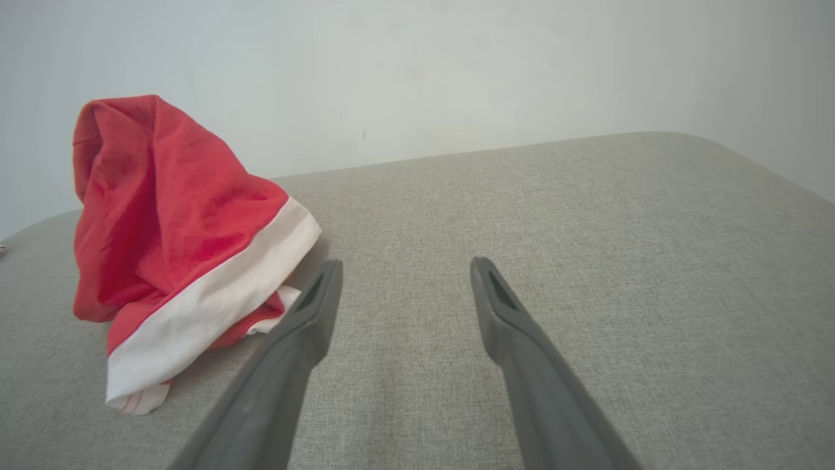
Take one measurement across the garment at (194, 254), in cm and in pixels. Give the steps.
Real size ≈ 14.2 cm
Edge pixels: (75, 255), (304, 254)
Apparent size = sqrt((304 - 75)^2 + (255 - 254)^2) = 229 px
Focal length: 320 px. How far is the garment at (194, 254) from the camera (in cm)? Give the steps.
Distance = focal length * real size / apparent size = 320 * 14.2 / 229 = 19.8 cm
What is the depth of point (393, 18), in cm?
47.4
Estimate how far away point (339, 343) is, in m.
0.19
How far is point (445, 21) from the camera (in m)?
0.47
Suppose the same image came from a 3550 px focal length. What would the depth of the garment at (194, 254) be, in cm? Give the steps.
Distance = focal length * real size / apparent size = 3550 * 14.2 / 229 = 220.1 cm
